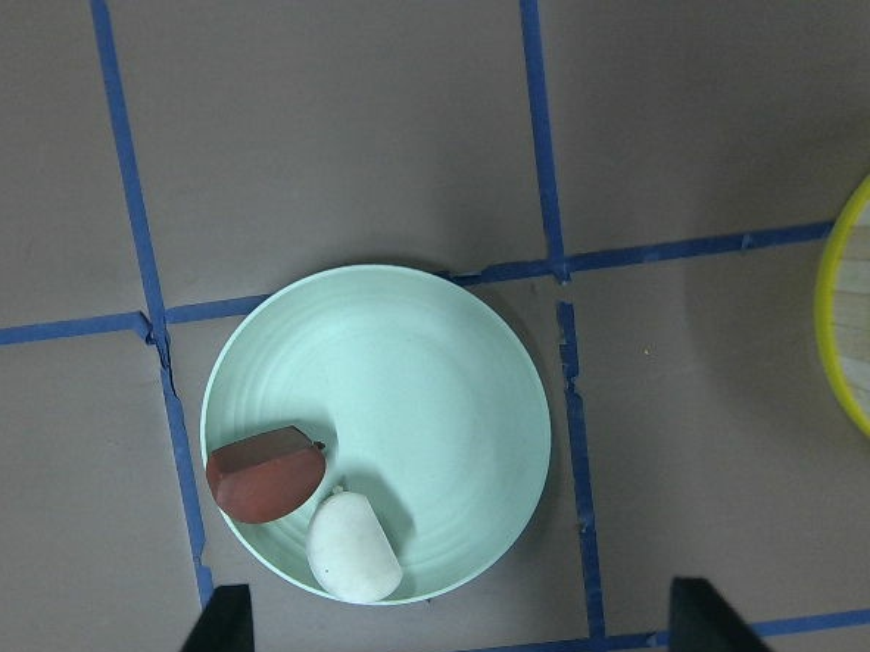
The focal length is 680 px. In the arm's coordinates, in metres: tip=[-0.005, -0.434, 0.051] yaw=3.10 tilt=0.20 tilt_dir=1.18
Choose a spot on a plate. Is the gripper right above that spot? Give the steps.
Plate: at (387, 361)
Spot straight below the gripper: (455, 328)
Gap right in the image ≈ -0.040 m
Gap up in the image ≈ -0.022 m
Image right, in the arm's axes = (cos(yaw), sin(yaw)) = (cos(3.10), sin(3.10)) = (-0.999, 0.042)
Image up, in the arm's axes = (-sin(yaw), cos(yaw)) = (-0.042, -0.999)
Move = gap right × image right + gap up × image up = -0.040 × (-0.999, 0.042) + (-0.022) × (-0.042, -0.999) = (0.041, 0.020) m
Target = tip + move = (-0.005, -0.434) + (0.041, 0.020) = (0.036, -0.414) m
Length of the move = √(0.041² + 0.020²) = 0.046 m
Lined up (within 0.02 m)? 0.046 ≥ 0.02, so no
